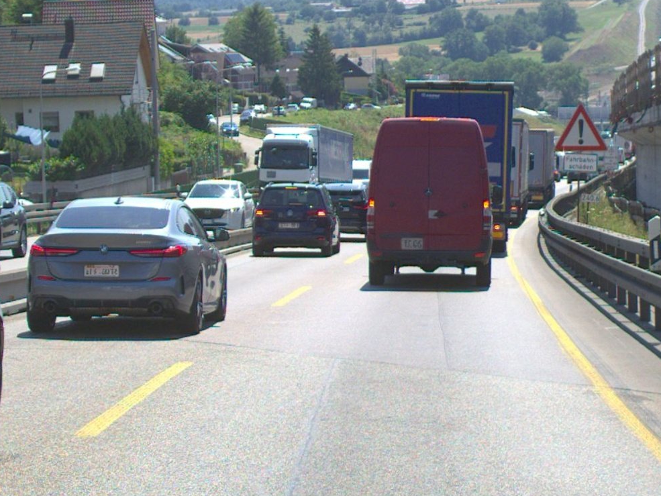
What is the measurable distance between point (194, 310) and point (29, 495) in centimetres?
1158

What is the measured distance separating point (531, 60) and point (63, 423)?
4031 cm

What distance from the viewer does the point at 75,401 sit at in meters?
16.3

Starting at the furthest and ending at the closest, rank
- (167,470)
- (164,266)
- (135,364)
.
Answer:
1. (164,266)
2. (135,364)
3. (167,470)

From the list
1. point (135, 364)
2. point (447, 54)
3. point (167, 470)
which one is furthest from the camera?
point (447, 54)

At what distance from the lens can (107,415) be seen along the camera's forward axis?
1535cm

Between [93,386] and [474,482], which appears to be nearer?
[474,482]

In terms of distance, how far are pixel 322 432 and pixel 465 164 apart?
20813 mm

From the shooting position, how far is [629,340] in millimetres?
23748

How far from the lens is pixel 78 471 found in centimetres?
1241

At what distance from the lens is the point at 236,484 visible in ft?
39.1

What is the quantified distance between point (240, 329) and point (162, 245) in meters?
2.38

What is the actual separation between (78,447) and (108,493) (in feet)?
6.83

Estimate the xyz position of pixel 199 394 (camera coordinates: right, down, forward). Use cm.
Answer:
(-97, 107, 1701)

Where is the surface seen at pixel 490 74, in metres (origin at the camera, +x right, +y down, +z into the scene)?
(3.77, -4.07, 54.08)

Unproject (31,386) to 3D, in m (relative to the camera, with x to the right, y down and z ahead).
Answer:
(-2.27, 1.04, 17.50)

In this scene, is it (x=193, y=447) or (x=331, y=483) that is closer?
(x=331, y=483)

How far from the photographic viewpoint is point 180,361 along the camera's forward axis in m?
20.0

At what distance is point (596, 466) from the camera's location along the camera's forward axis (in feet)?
42.6

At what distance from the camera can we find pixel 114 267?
2269 cm

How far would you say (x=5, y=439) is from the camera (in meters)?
13.9

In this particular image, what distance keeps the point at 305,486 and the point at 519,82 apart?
42923 mm

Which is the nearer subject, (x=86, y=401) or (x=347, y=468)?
(x=347, y=468)
